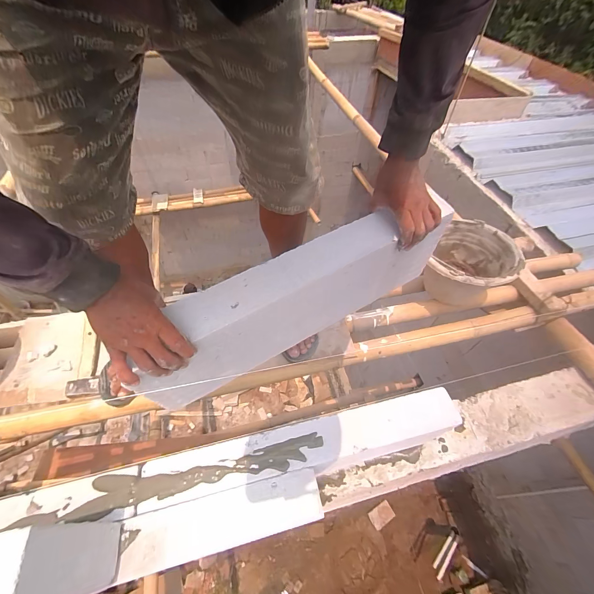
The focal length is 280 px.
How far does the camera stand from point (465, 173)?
1.53 m

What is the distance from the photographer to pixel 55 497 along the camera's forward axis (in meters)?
0.46

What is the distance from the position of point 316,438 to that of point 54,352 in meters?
0.69

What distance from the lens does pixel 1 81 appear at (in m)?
0.31

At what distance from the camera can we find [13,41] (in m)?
0.29

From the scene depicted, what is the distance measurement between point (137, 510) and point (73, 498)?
0.365ft

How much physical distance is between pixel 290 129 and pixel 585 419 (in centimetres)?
100.8

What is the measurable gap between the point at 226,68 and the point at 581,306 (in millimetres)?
1101

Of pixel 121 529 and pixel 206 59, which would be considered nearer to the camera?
pixel 206 59

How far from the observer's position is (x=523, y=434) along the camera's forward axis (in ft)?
2.30

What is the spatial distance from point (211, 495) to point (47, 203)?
0.50 meters

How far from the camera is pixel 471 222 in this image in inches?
32.77

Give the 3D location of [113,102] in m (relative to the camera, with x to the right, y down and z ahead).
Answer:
(-0.246, -0.260, 0.379)

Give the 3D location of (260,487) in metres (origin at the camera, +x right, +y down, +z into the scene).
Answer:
(-0.061, 0.320, 0.476)

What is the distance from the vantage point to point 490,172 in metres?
1.48

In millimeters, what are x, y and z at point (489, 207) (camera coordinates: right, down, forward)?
(945, -436, 1389)

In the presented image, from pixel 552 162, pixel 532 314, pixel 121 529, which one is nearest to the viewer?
pixel 121 529

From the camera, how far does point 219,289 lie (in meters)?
0.41

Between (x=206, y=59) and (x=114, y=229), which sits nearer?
(x=206, y=59)

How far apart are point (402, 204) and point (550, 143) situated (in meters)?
2.40

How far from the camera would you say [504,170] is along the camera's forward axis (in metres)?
1.52

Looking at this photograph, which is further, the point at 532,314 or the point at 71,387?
the point at 532,314

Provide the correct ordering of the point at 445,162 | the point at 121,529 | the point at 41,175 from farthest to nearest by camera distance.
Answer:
the point at 445,162
the point at 121,529
the point at 41,175
